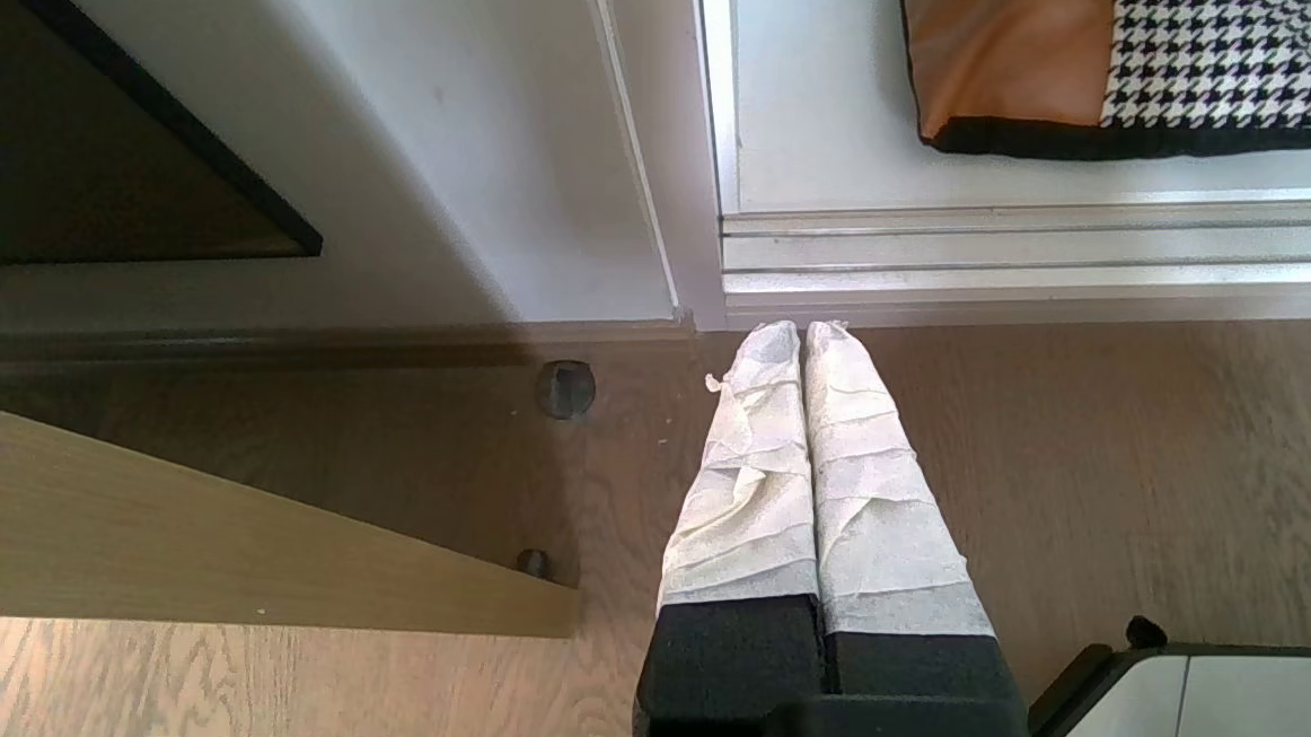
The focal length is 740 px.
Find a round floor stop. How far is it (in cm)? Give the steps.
Position in the image: (564, 386)
Opposite edges: (566, 360), (566, 420)
Size in the image = 420 - 360 = 60 px
Actual size: about 6.3 cm
Distance = focal length * actual size / size in the image = 740 * 6.3 / 60 = 77.7 cm
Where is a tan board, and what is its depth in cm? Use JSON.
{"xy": [226, 544], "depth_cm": 23.6}
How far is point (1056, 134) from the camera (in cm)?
70.0
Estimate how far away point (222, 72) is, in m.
0.410
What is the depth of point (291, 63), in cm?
40.4
